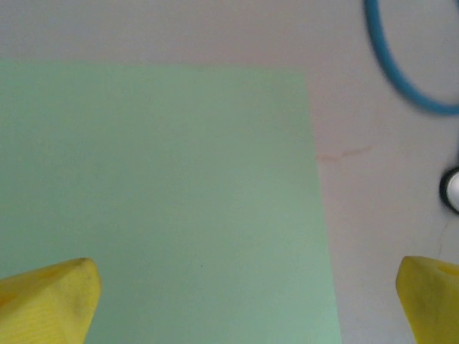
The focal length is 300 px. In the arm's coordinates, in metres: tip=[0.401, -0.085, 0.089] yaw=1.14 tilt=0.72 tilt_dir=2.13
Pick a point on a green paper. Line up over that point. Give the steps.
Green paper: pixel (172, 174)
Where the gripper would land: (189, 245)
Gap right in the picture ≈ -0.010 m
Gap up in the picture ≈ 0.038 m
Picture right, in the arm's axes = (cos(yaw), sin(yaw)) = (cos(1.14), sin(1.14)) = (0.418, 0.909)
Picture up, in the arm's axes = (-sin(yaw), cos(yaw)) = (-0.909, 0.418)
Move = gap right * picture right + gap up * picture up = -0.010 * (0.418, 0.909) + 0.038 * (-0.909, 0.418) = (-0.039, 0.007) m
Goal = tip + move = (0.401, -0.085) + (-0.039, 0.007) = (0.362, -0.078) m
Length of the move = sqrt((-0.039)^2 + 0.007^2) = 0.040 m
Already lined up (within 0.02 m)? 0.040 >= 0.02, so no
